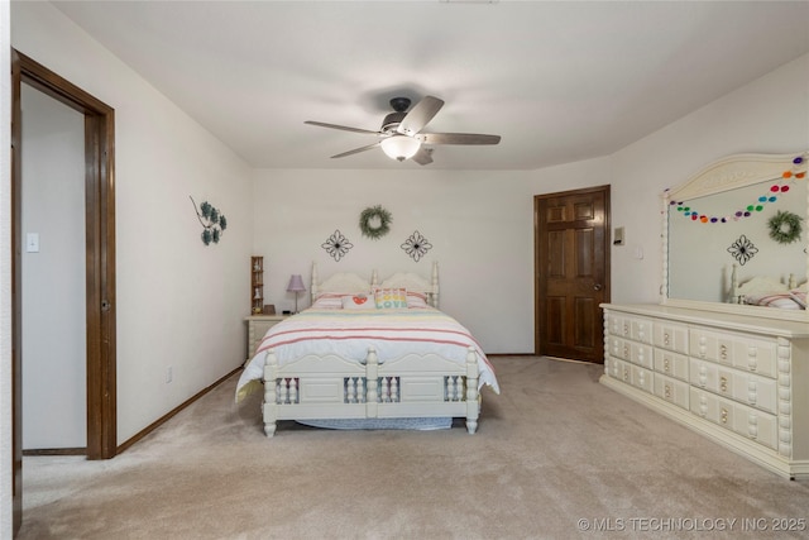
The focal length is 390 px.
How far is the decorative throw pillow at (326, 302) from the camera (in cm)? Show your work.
Edge pixels: (311, 306), (342, 306)
Real span ≈ 36.1 cm
Span in pixels = 342 - 311 = 31 px
Distance from the camera = focal length × real span / span in pixels = 390 × 36.1 / 31 = 454.2 cm
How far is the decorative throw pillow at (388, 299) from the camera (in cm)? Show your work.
Edge pixels: (374, 298), (406, 298)
Real span ≈ 36.5 cm
Span in pixels = 406 - 374 = 32 px
Distance from the camera = focal length × real span / span in pixels = 390 × 36.5 / 32 = 444.8 cm
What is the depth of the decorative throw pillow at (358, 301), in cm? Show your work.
Edge pixels: (342, 302), (374, 302)
Real span ≈ 37.3 cm
Span in pixels = 374 - 342 = 32 px
Distance from the camera = focal length × real span / span in pixels = 390 × 37.3 / 32 = 454.6 cm
